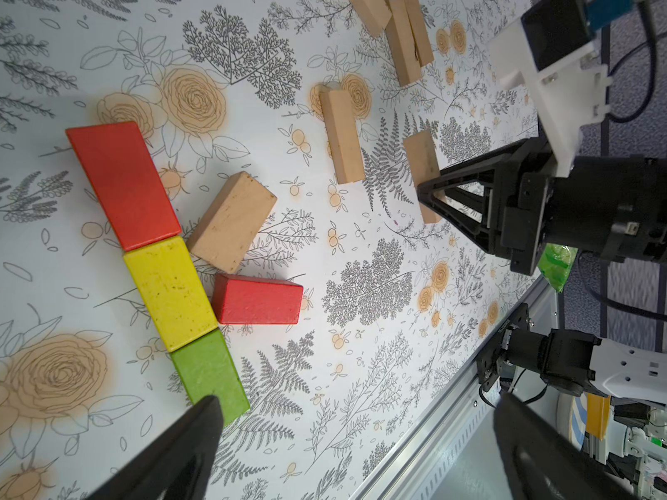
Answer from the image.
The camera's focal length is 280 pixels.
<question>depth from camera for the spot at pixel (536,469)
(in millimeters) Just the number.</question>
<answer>66</answer>
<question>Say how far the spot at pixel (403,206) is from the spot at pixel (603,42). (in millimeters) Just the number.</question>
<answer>559</answer>
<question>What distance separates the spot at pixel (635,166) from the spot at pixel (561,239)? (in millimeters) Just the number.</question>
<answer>54</answer>
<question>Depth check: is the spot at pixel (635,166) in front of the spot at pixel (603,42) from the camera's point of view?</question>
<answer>yep</answer>
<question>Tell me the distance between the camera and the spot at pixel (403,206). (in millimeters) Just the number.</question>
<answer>324</answer>
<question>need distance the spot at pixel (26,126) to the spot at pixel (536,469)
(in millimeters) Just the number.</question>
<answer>251</answer>
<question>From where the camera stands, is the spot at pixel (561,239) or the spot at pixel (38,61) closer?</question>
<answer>spot at pixel (38,61)</answer>
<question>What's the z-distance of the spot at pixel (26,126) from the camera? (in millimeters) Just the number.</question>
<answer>155</answer>
